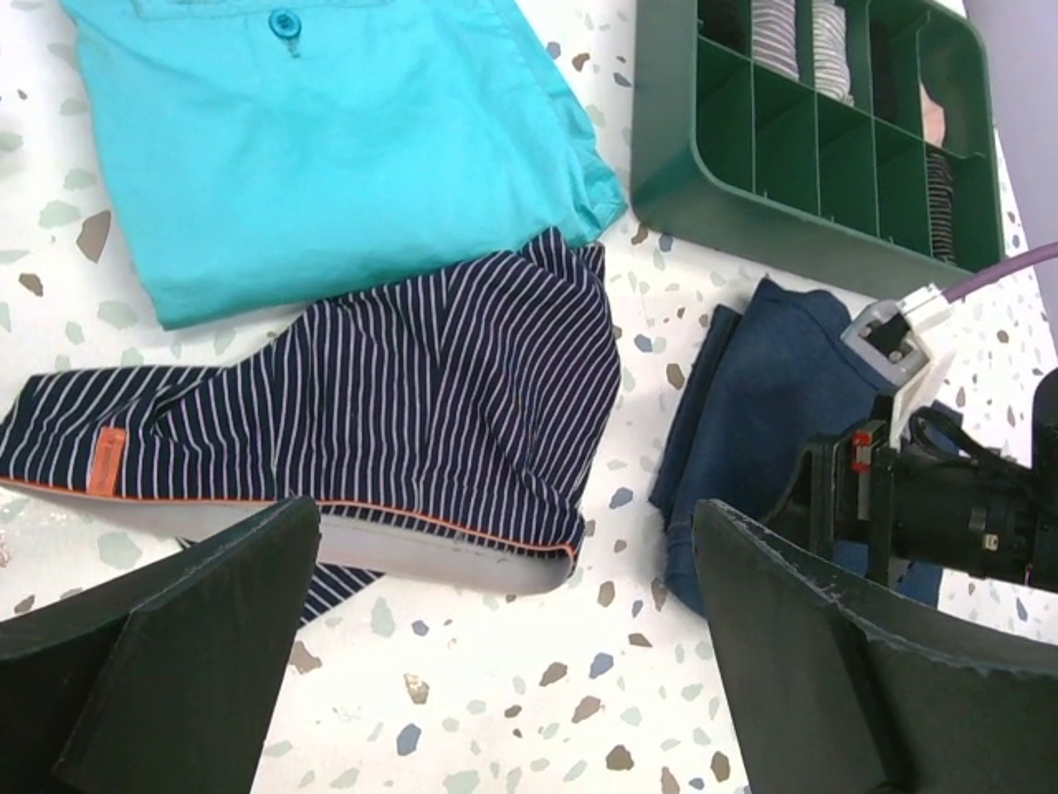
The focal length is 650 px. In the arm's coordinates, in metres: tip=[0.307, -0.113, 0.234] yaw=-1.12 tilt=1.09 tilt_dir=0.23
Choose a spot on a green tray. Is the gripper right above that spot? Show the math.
Green tray: at (777, 174)
Where the gripper would land: (359, 525)
Gap right in the image ≈ 0.287 m
Gap up in the image ≈ 0.260 m
Image right, in the arm's axes = (cos(yaw), sin(yaw)) = (cos(-1.12), sin(-1.12)) = (0.436, -0.900)
Image up, in the arm's axes = (-sin(yaw), cos(yaw)) = (0.900, 0.436)
Move = gap right × image right + gap up × image up = 0.287 × (0.436, -0.900) + 0.260 × (0.900, 0.436) = (0.359, -0.145) m
Goal = tip + move = (0.307, -0.113) + (0.359, -0.145) = (0.666, -0.258) m
Length of the move = √(0.359² + (-0.145)²) = 0.387 m
Lined up (within 0.02 m)? 0.387 ≥ 0.02, so no
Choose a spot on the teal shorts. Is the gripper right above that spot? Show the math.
Teal shorts: at (300, 149)
Where the gripper would land: (359, 525)
Gap right in the image ≈ -0.047 m
Gap up in the image ≈ 0.187 m
Image right, in the arm's axes = (cos(yaw), sin(yaw)) = (cos(-1.12), sin(-1.12)) = (0.436, -0.900)
Image up, in the arm's axes = (-sin(yaw), cos(yaw)) = (0.900, 0.436)
Move = gap right × image right + gap up × image up = -0.047 × (0.436, -0.900) + 0.187 × (0.900, 0.436) = (0.148, 0.124) m
Goal = tip + move = (0.307, -0.113) + (0.148, 0.124) = (0.455, 0.011) m
Length of the move = √(0.148² + 0.124²) = 0.193 m
Lined up (within 0.02 m)? 0.193 ≥ 0.02, so no
